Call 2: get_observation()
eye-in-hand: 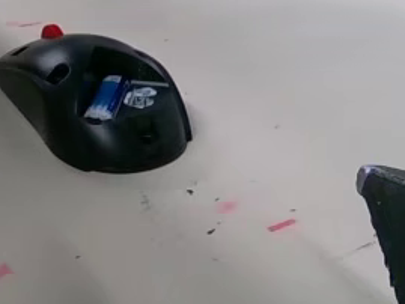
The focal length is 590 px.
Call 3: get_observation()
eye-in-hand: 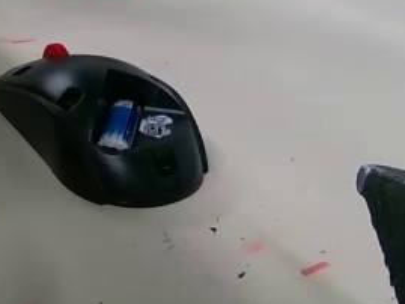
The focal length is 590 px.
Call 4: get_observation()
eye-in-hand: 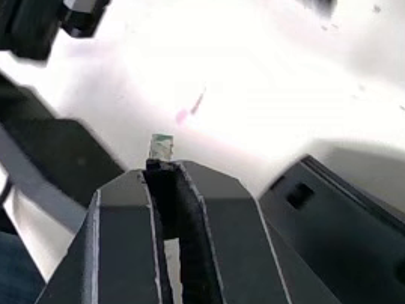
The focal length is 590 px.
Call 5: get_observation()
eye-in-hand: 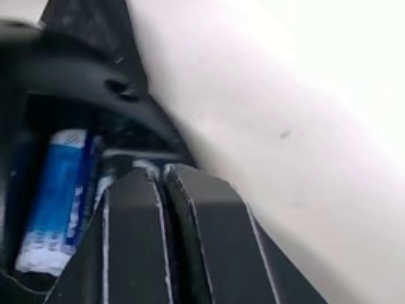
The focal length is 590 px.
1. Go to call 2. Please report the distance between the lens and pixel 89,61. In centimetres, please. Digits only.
23.8
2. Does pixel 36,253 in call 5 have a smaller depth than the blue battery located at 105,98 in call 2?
yes
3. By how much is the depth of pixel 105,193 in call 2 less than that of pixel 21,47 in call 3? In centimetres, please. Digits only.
11.5
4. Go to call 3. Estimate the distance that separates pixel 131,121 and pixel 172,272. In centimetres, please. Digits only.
6.2
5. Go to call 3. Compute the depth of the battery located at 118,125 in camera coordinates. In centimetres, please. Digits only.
21.0
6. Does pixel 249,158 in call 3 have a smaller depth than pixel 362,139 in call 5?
no
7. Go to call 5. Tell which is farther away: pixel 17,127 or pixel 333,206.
pixel 333,206
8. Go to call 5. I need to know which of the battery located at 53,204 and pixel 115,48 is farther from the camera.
pixel 115,48
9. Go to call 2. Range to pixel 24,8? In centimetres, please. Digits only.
37.2
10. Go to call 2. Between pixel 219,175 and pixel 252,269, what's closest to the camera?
pixel 252,269
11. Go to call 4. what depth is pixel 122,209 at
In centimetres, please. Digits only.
7.5
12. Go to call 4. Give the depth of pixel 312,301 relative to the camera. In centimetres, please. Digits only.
6.8
